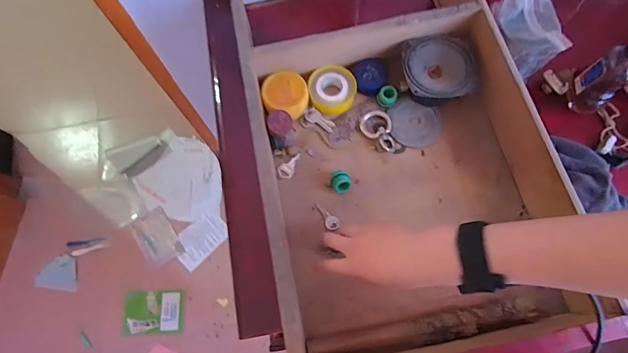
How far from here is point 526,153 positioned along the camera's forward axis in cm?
50.3

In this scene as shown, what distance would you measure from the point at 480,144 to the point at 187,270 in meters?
1.23

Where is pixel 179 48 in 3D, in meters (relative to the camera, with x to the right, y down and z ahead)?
(-0.311, -0.298, 0.879)

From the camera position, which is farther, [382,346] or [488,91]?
[488,91]

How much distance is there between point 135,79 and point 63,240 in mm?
808

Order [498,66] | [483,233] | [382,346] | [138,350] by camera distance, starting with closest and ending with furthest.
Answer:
[483,233]
[382,346]
[498,66]
[138,350]

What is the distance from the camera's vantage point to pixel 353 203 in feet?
1.79

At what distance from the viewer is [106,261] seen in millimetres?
1482

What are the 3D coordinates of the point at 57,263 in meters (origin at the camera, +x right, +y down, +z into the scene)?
(-0.992, 0.335, 1.464)

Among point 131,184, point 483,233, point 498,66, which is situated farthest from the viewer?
point 131,184

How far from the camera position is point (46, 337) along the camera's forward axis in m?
1.37

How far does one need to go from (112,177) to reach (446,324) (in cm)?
152.2

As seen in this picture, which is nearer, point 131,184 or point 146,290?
point 146,290

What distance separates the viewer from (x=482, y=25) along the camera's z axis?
1.778 feet

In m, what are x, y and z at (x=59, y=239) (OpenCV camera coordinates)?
(-1.009, 0.249, 1.504)

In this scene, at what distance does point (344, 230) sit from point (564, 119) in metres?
0.49

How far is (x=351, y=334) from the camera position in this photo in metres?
0.49

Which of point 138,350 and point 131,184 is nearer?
point 138,350

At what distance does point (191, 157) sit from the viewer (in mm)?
1576

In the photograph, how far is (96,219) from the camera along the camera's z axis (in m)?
1.54

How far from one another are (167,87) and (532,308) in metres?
0.94

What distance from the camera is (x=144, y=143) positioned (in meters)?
1.58

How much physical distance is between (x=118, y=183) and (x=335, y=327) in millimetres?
1395
